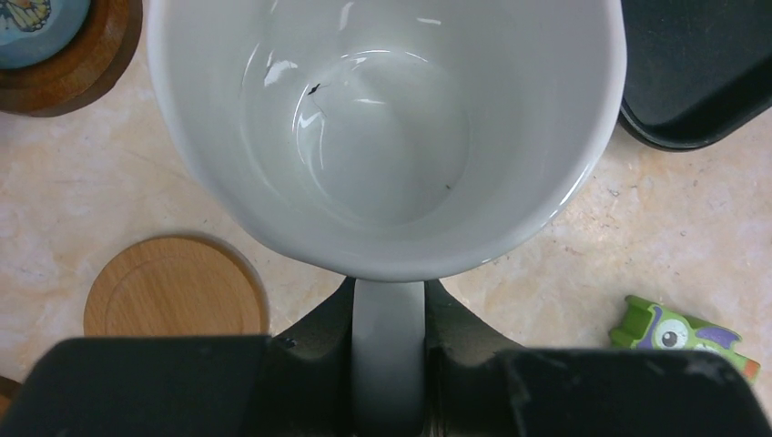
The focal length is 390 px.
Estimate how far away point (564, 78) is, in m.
0.09
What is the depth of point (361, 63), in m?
0.13
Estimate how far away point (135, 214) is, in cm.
20.2
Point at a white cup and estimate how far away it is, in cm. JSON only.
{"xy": [392, 125], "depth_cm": 13.8}
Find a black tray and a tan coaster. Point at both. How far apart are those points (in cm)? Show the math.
Black tray: at (698, 86), depth ≈ 21.3 cm
Tan coaster: at (175, 287), depth ≈ 19.9 cm
Gap across the image ≈ 29.9 cm
Depth gap = 21.3 − 19.9 = 1.4 cm
Straight-line distance = √(gap across the image² + depth gap²) = √(29.9² + 1.4²) = 29.9 cm
